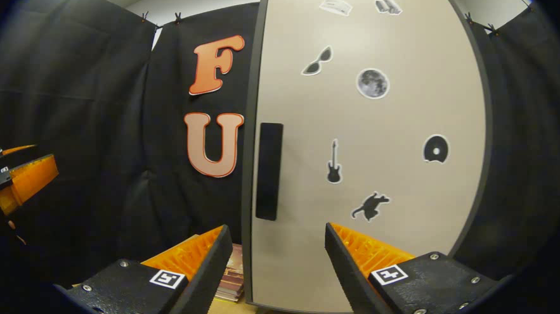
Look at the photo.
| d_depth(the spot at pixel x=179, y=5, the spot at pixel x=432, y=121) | 556 millimetres |
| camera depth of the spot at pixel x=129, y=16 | 609 millimetres |
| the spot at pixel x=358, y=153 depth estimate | 265 millimetres |
